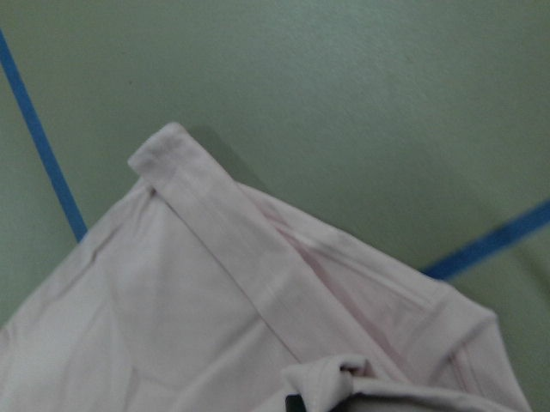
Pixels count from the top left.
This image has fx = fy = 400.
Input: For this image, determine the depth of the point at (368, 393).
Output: Approximately 16.8 centimetres.
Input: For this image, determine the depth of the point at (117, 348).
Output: Approximately 23.2 centimetres.
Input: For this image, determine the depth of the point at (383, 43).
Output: Approximately 21.6 centimetres.
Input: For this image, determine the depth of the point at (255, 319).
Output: Approximately 21.3 centimetres.
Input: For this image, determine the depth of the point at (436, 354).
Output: Approximately 18.8 centimetres.
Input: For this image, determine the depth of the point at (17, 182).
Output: Approximately 26.8 centimetres.
